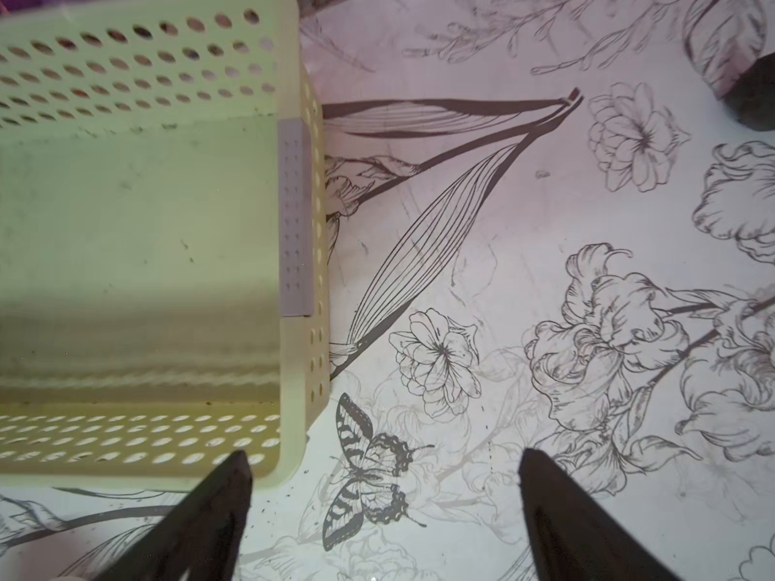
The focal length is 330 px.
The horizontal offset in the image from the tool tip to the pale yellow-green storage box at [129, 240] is seven inches to the left.
